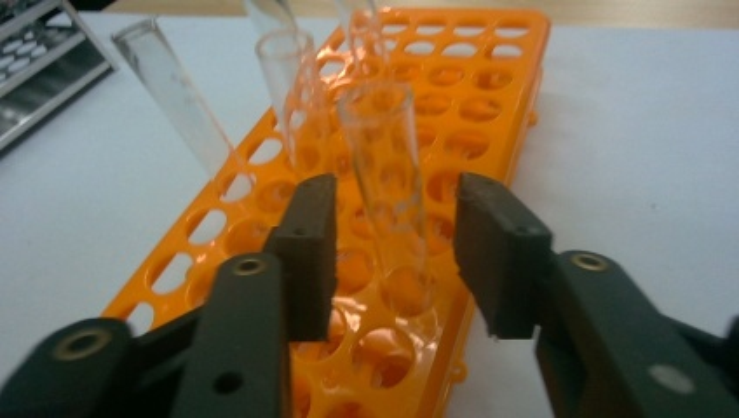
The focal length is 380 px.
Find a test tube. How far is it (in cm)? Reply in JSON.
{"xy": [140, 40], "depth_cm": 12.2}
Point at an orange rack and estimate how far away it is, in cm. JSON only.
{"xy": [380, 371], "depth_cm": 11.1}
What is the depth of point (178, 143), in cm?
28.2
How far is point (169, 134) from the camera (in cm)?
29.1
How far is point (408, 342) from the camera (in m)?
0.112
